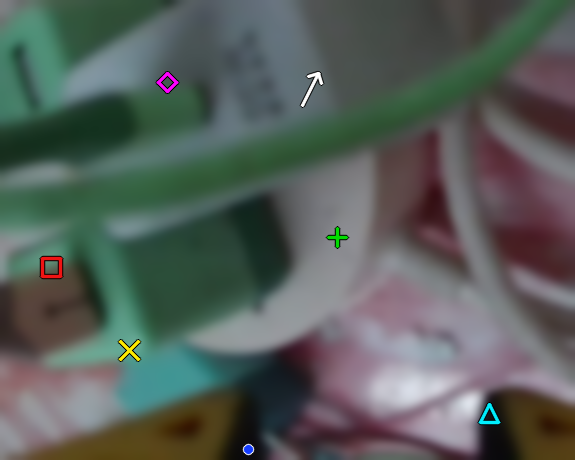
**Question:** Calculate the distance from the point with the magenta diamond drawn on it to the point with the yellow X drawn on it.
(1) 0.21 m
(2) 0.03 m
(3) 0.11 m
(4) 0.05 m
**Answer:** (4)

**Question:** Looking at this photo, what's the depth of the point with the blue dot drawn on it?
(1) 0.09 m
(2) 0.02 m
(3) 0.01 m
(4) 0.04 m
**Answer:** (1)

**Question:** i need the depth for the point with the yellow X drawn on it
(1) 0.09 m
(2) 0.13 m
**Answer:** (2)

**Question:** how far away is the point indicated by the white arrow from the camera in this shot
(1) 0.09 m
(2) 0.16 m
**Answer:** (1)

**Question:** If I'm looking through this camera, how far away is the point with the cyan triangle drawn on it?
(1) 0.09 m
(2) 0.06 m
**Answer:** (1)

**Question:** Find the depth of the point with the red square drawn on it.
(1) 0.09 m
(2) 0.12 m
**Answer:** (2)

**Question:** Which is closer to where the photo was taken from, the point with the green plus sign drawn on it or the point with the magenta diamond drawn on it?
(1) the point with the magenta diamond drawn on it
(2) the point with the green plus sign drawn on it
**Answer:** (1)

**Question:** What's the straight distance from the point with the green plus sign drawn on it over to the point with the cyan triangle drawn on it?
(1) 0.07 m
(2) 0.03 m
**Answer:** (1)

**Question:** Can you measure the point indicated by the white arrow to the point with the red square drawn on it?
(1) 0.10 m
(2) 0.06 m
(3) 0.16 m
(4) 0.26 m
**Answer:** (2)

